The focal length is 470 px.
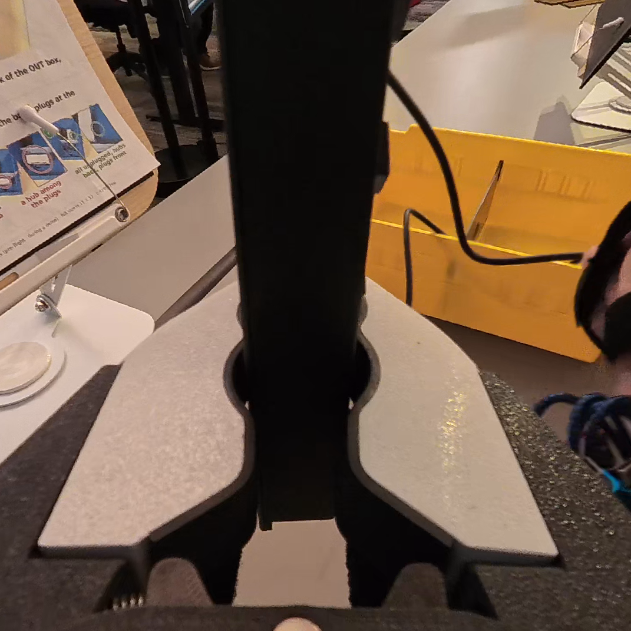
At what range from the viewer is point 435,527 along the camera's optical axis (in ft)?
0.22

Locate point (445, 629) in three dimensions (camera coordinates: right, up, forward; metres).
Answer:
(0.014, -0.034, 0.052)

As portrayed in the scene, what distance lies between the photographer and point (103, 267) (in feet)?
1.82

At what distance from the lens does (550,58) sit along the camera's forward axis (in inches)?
44.07

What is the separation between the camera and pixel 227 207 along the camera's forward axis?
639mm

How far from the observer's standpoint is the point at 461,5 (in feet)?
5.07

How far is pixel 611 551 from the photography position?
64mm

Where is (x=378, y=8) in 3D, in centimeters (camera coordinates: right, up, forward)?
(0.7, 3.5, 5.4)

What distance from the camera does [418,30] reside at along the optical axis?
1353mm

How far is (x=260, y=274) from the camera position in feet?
0.25

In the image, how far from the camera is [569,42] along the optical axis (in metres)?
1.20
